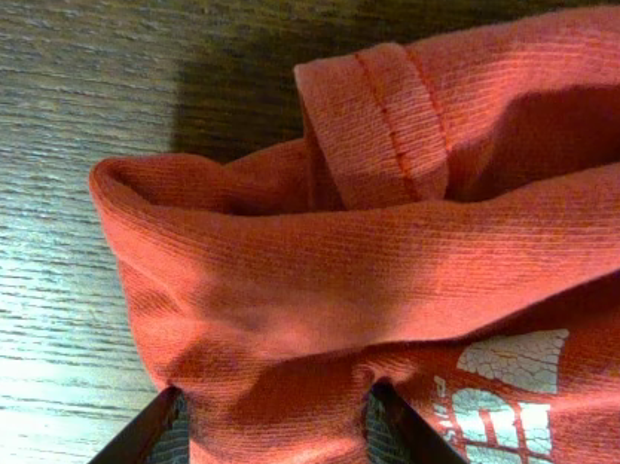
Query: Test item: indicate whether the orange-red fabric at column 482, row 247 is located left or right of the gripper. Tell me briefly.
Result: Right, no doubt.
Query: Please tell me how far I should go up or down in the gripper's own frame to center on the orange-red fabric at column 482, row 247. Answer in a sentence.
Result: Jog 40mm up.
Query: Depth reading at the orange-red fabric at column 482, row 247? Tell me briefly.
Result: Maybe 70mm.
